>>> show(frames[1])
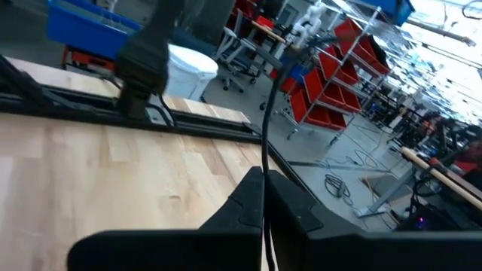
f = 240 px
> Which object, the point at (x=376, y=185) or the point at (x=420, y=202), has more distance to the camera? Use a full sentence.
Measured from the camera, the farther of the point at (x=376, y=185) and the point at (x=420, y=202) is the point at (x=376, y=185).
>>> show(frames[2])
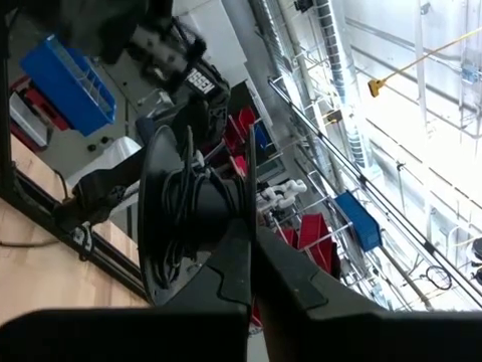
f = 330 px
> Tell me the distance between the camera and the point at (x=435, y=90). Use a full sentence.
In this image, the depth of the point at (x=435, y=90) is roughly 340cm.
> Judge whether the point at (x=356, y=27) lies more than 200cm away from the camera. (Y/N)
Y
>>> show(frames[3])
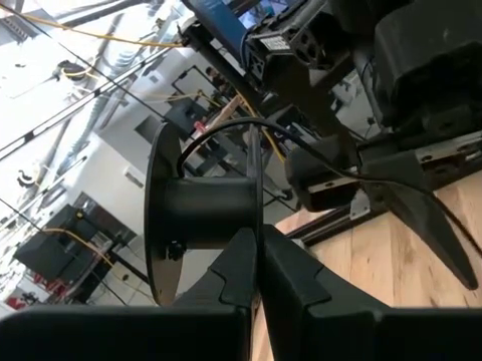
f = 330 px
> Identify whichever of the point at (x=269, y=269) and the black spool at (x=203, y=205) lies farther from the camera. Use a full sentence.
Seen from the camera, of the point at (x=269, y=269) and the black spool at (x=203, y=205) the further one is the black spool at (x=203, y=205).
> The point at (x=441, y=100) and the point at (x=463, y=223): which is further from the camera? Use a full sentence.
As for the point at (x=441, y=100) and the point at (x=463, y=223), the farther away is the point at (x=463, y=223).
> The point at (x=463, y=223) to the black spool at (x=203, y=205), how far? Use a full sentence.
Taking depth into account, the point at (x=463, y=223) and the black spool at (x=203, y=205) are 56cm apart.
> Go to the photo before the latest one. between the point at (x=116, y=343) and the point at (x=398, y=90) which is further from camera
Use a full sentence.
Between the point at (x=116, y=343) and the point at (x=398, y=90), the one lying at greater depth is the point at (x=398, y=90).
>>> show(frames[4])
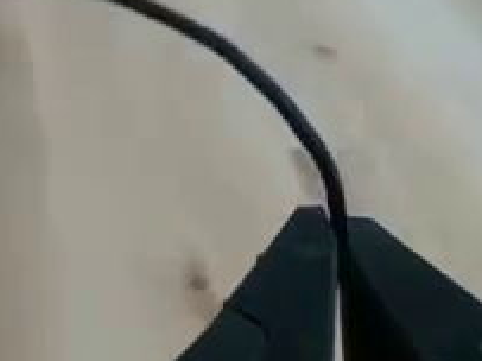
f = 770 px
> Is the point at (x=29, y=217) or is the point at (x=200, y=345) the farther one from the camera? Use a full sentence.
Depth comparison of the point at (x=29, y=217) and the point at (x=200, y=345): the farther is the point at (x=29, y=217).
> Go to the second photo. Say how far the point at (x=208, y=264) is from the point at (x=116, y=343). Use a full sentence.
The point at (x=208, y=264) and the point at (x=116, y=343) are 4cm apart.
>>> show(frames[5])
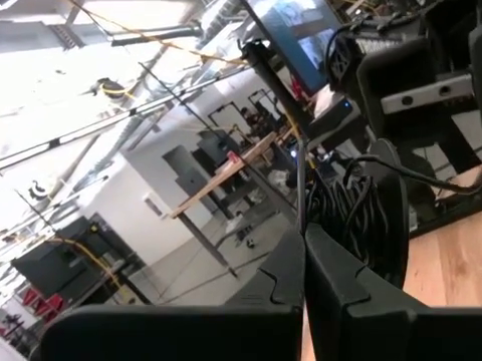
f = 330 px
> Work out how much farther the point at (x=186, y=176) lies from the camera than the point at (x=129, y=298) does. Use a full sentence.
How much farther the point at (x=186, y=176) is than the point at (x=129, y=298) from the camera: 72cm.
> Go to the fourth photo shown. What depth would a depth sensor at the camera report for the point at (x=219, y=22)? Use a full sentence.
Relative to the camera, the point at (x=219, y=22) sits at a depth of 34cm.
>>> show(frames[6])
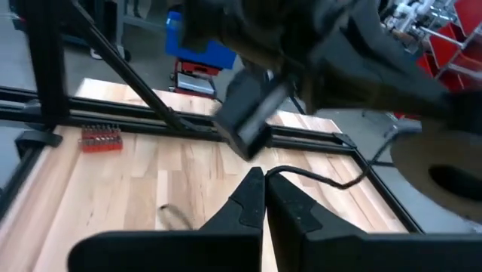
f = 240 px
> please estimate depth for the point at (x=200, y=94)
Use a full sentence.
The camera is separated from the point at (x=200, y=94) by 199cm.
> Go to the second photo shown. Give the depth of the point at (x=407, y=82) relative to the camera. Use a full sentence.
The photo places the point at (x=407, y=82) at a depth of 368cm.
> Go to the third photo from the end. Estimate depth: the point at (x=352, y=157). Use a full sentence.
The point at (x=352, y=157) sits 30cm from the camera.
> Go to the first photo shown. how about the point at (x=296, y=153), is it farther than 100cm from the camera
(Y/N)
Y
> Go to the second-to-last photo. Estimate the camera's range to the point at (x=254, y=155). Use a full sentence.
The camera sees the point at (x=254, y=155) at a depth of 308cm.
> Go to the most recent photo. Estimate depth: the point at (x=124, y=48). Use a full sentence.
The distance from the camera to the point at (x=124, y=48) is 234cm.
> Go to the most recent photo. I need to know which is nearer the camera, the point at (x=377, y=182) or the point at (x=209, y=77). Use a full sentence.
In the comparison between the point at (x=377, y=182) and the point at (x=209, y=77), the closer to the camera is the point at (x=377, y=182).
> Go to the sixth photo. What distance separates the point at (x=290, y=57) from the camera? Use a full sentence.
From where the picture was taken, the point at (x=290, y=57) is about 15cm away.
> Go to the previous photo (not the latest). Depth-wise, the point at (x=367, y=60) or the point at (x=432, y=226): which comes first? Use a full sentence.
In the comparison between the point at (x=367, y=60) and the point at (x=432, y=226), the closer to the camera is the point at (x=367, y=60).
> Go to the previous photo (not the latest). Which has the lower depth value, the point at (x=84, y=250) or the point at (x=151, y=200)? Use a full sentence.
Weighing the point at (x=84, y=250) against the point at (x=151, y=200) for camera distance, the nearer is the point at (x=84, y=250).
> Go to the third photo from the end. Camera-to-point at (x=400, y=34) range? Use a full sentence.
The estimated depth of the point at (x=400, y=34) from the camera is 37cm.
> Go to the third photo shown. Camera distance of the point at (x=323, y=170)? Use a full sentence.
The point at (x=323, y=170) sits 21cm from the camera.
